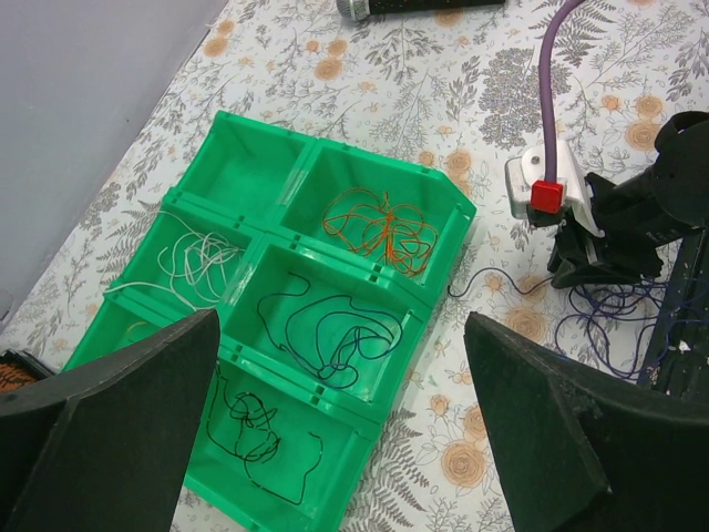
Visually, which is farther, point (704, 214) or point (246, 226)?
point (246, 226)

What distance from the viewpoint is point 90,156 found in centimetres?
61.4

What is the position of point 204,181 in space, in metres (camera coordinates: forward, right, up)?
(0.563, -0.183, 0.115)

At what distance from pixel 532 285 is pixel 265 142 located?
0.34 metres

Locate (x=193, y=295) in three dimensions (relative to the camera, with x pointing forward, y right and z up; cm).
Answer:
(52.3, -18.4, -3.1)

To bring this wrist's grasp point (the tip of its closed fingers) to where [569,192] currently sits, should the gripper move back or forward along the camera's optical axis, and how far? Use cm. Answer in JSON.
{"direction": "forward", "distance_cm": 14.3}

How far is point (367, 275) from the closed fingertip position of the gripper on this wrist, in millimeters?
257

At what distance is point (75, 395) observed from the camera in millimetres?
75

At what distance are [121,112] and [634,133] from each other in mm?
676

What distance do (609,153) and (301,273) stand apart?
0.37 meters

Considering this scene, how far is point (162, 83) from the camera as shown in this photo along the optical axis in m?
0.67

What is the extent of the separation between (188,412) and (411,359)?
35.0 cm

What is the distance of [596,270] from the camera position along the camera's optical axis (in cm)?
34.6

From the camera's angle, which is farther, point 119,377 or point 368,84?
point 368,84

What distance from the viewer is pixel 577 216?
1.018 feet

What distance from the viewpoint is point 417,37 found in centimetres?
59.7

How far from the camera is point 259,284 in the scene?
448mm

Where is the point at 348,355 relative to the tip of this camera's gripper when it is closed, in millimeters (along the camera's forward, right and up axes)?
(311, 4, -72)

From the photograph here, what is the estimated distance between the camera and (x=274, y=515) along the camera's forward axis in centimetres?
37.9

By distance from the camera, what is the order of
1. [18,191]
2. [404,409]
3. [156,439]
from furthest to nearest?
1. [18,191]
2. [404,409]
3. [156,439]

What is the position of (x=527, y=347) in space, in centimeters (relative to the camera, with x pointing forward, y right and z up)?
(10.8, 4.5, -1.9)

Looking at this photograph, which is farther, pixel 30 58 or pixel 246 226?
pixel 30 58

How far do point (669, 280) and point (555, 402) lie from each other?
439 mm

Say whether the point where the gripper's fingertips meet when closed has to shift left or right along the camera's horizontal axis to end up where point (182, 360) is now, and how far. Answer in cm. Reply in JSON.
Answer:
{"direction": "left", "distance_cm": 4.3}

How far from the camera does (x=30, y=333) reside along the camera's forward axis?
565 mm

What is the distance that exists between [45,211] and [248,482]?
0.45 m

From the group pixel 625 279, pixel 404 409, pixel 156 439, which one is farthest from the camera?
pixel 404 409
